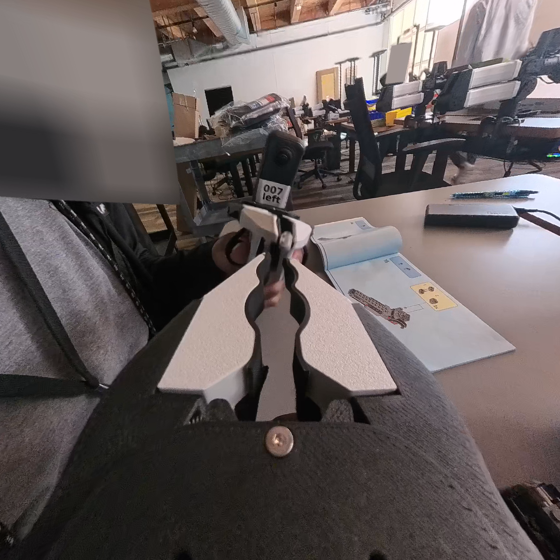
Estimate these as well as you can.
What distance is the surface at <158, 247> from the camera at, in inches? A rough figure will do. 89
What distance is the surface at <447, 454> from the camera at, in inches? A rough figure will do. 2
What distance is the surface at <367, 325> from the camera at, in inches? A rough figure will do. 3
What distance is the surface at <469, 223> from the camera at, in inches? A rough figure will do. 16
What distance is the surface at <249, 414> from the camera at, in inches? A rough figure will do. 9
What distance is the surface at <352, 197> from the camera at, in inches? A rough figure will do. 117
